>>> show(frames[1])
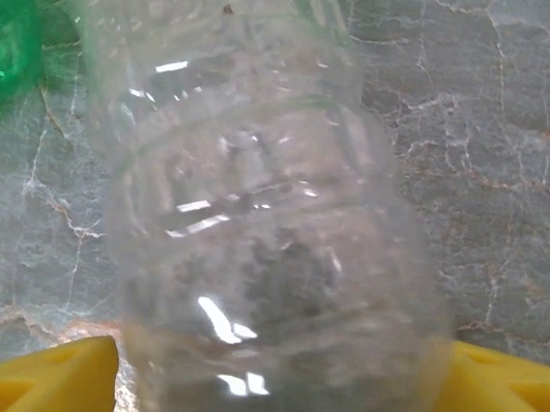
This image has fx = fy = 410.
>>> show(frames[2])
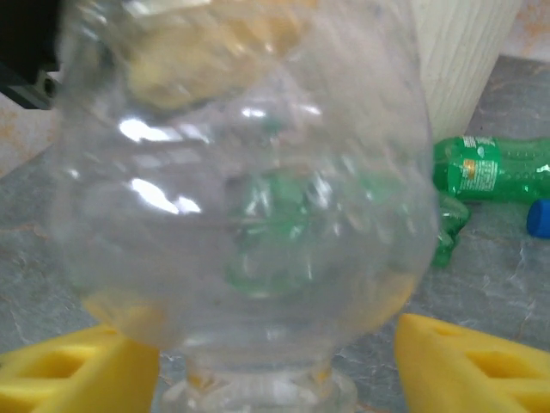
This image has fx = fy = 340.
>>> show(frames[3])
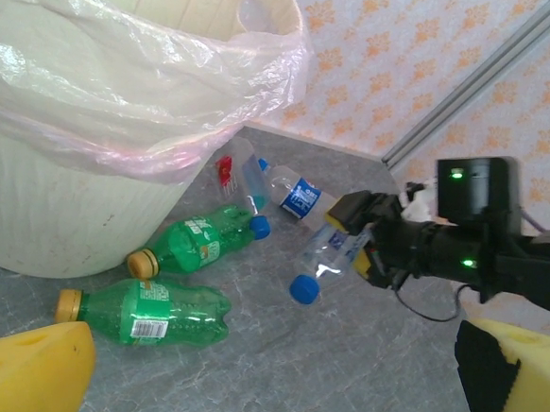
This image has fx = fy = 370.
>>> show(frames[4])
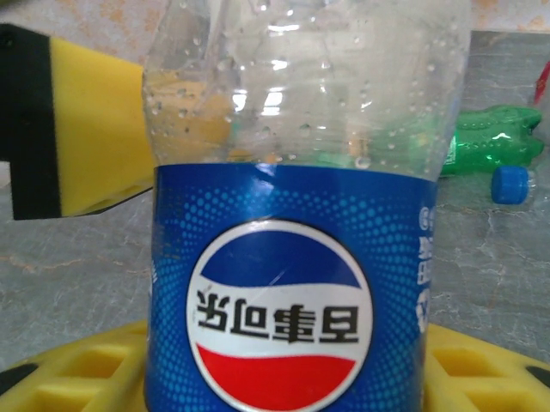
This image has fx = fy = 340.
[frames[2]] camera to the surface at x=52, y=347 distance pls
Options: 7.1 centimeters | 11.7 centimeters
7.1 centimeters
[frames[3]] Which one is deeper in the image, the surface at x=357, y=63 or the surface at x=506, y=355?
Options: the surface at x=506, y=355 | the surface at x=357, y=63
the surface at x=357, y=63
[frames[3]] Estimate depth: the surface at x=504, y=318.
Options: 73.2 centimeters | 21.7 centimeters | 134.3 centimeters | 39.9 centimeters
73.2 centimeters
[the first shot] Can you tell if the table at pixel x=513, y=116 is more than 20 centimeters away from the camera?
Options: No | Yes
No
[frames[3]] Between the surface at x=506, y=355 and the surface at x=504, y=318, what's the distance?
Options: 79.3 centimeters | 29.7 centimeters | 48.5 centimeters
79.3 centimeters
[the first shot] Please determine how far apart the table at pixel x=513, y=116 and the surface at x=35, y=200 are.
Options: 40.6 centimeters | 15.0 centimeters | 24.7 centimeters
15.0 centimeters
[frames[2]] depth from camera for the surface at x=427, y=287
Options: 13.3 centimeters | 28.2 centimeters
28.2 centimeters
